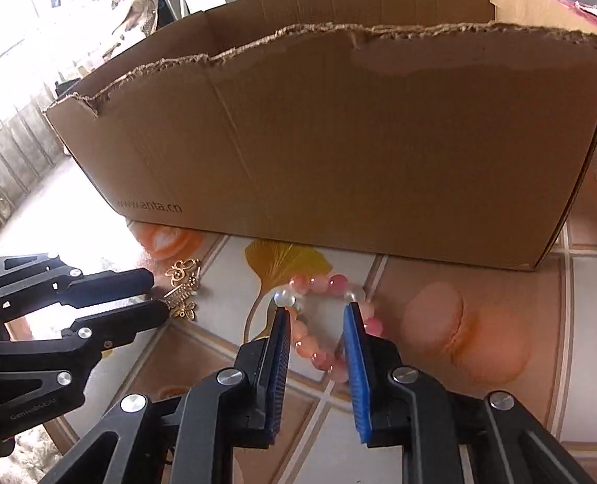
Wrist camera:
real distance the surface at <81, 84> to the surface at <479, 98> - 25 centimeters
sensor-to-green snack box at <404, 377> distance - Not in view
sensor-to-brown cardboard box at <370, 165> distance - 11 centimeters
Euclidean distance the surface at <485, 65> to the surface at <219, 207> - 14 centimeters
